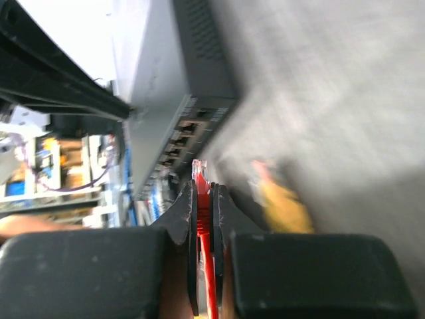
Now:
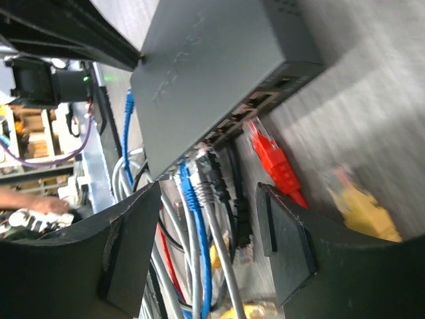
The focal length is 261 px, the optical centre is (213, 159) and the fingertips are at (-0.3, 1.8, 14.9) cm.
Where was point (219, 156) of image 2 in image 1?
[179, 178]
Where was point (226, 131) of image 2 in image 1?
[179, 155]
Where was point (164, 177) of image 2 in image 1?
[143, 197]
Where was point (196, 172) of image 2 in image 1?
[160, 192]
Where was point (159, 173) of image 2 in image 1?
[137, 193]
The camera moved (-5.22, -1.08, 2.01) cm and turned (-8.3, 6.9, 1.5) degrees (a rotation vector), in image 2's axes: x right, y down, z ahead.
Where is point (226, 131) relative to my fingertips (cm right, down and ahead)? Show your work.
Match in image 1: (179, 155)
Lens distortion: small
With the camera's turn undone = (179, 155) rotated by (8.3, -6.9, -1.5) degrees = (145, 118)
Shift in x = 145 - 226 = -81 px
Pixels from centre = 145 - 213 = -68 px
Depth = (focal length * move right - pixels from centre * move ahead) / shift = (261 * (-5.22) - (-68) * 2.01) / (-81) = (-1362.42 - (-136.68)) / (-81) = -1225.74 / (-81) = 15.1 cm
Right of the camera = (x - centre x) * depth / focal length = (226 - 213) * 15.1 / 261 = 0.8 cm
Down from the camera = (y - centre y) * depth / focal length = (131 - 159) * 15.1 / 261 = -1.6 cm
Offset = (right, down, depth) - fingertips = (0.8, -1.6, 15.1) - (-0.3, 1.8, 14.9) = (1.1, -3.4, 0.2) cm
Between the fingers? no
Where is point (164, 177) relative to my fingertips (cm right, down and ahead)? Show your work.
Match in image 1: (143, 197)
Lens distortion: small
With the camera's turn undone = (143, 197) rotated by (8.3, -6.9, -1.5) degrees = (110, 162)
Shift in x = 110 - 164 = -54 px
Pixels from centre = 110 - 213 = -103 px
Depth = (focal length * move right - pixels from centre * move ahead) / shift = (261 * (-5.22) - (-103) * 2.01) / (-54) = (-1362.42 - (-207.03)) / (-54) = -1155.39 / (-54) = 21.4 cm
Right of the camera = (x - centre x) * depth / focal length = (164 - 213) * 21.4 / 261 = -4.0 cm
Down from the camera = (y - centre y) * depth / focal length = (177 - 159) * 21.4 / 261 = 1.5 cm
Offset = (right, down, depth) - fingertips = (-4.0, 1.5, 21.4) - (-0.3, 1.8, 14.9) = (-3.7, -0.3, 6.5) cm
Between the fingers? no
